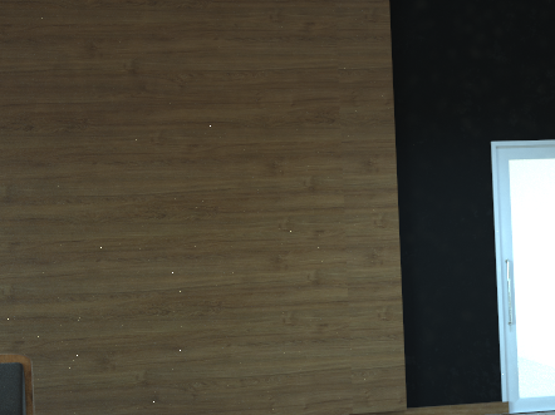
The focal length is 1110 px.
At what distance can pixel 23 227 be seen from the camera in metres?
8.33

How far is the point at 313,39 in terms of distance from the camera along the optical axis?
8541mm

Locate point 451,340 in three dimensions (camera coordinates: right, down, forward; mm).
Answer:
(1359, 1044, 8612)

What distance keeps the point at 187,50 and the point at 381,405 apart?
306cm

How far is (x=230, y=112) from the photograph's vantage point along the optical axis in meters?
8.47

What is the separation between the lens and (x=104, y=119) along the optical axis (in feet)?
27.6

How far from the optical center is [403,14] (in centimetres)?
870

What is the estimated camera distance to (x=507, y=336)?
8.65 metres

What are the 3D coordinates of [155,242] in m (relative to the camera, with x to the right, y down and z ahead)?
(-0.90, 0.26, 8.39)

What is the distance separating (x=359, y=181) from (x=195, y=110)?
1.34 metres

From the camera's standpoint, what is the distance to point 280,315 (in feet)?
27.7

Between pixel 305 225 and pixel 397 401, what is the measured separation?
1.53m

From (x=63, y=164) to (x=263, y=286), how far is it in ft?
5.60

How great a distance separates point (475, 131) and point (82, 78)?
9.88ft

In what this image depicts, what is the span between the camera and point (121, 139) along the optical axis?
841 centimetres

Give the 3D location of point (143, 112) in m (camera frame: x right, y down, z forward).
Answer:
(-0.98, -0.71, 8.43)

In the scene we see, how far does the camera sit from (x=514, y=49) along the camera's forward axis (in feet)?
28.7

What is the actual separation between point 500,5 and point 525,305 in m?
2.40
